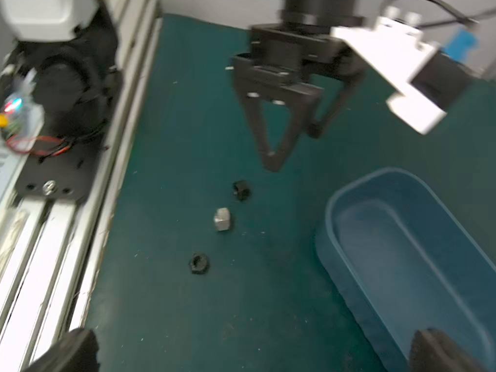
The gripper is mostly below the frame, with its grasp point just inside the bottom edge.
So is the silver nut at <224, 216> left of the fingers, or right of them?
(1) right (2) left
(2) left
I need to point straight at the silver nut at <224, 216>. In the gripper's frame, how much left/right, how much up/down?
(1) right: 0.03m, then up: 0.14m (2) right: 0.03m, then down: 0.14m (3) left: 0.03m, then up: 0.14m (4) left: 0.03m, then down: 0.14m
(4) left: 0.03m, then down: 0.14m
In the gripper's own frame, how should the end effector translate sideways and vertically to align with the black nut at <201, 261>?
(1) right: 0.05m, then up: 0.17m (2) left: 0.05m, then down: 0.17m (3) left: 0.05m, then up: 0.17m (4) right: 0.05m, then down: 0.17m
(2) left: 0.05m, then down: 0.17m
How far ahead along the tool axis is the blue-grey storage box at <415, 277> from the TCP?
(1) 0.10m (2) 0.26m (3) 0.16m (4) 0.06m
(2) 0.26m
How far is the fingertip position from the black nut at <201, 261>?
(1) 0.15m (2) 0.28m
(2) 0.28m
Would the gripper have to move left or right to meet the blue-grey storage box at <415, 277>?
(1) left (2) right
(2) right
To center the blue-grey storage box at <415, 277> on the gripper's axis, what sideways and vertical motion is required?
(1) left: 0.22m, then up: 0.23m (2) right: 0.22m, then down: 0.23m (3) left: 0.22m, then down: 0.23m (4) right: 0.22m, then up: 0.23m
(2) right: 0.22m, then down: 0.23m
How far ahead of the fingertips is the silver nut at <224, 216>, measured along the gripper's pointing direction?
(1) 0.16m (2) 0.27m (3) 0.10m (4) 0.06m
(2) 0.27m
